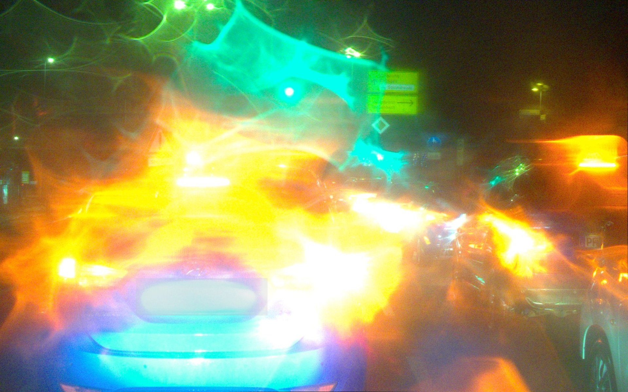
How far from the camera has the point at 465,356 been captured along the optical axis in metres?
9.57

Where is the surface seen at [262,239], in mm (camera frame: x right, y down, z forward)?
(-247, 239, 5636)

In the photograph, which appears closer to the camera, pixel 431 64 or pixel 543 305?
pixel 543 305

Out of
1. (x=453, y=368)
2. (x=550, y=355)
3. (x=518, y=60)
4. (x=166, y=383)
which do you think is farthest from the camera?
(x=518, y=60)

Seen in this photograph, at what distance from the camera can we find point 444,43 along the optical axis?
4946 cm

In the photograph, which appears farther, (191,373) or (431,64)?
(431,64)

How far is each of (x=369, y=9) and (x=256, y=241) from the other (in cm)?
4471

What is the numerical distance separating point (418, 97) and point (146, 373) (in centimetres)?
4491

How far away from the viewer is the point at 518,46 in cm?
4900

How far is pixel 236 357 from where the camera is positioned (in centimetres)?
556

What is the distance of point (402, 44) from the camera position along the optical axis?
4966cm

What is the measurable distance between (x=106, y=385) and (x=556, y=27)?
44202mm

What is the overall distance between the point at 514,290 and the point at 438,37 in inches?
1597

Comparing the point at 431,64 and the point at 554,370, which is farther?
the point at 431,64

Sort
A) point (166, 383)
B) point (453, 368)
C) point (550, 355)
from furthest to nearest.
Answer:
point (550, 355) → point (453, 368) → point (166, 383)

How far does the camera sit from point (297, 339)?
560 cm

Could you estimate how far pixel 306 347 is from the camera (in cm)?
559

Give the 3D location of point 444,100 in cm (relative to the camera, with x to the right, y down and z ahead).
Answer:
(589, -405, 4973)

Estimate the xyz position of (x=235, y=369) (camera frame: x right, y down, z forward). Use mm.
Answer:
(-377, 875, 5547)

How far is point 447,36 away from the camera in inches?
1946

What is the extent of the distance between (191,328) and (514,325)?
4.90 metres

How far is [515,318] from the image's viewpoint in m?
9.85

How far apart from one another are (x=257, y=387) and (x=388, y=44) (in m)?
44.9
